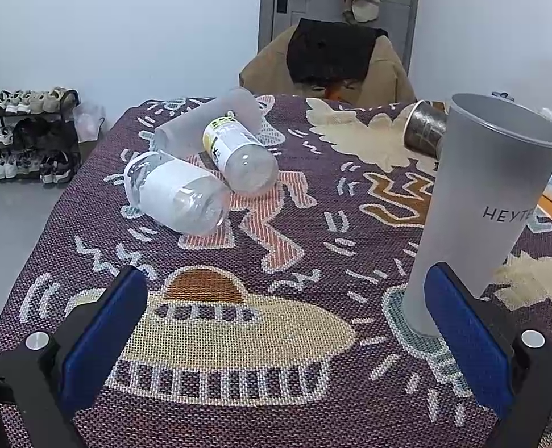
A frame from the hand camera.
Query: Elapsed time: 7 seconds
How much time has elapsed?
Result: 7 seconds
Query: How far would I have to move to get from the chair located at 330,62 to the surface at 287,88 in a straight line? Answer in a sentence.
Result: The distance is about 7.0 in.
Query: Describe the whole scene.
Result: A surface covered with a dark purple patterned cloth holds a tall frosted cup on the right and several containers lying on their sides further back. Behind it are a chair with clothing draped over it, a grey door and white walls. Shoes sit on a rack at the left, and two blue-padded gripper fingers frame the foreground.
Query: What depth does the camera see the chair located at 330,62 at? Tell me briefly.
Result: Roughly 40.9 in.
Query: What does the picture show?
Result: A gripper with blue pads reaches over a patterned cloth holding a tall frosted cup, clear bottles and other containers.
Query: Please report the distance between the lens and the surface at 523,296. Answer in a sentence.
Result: Its depth is about 11.5 in.
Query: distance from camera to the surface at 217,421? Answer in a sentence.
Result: It's 8.0 in away.
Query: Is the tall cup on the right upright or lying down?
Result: The cup is standing up, tilted slightly in the view.
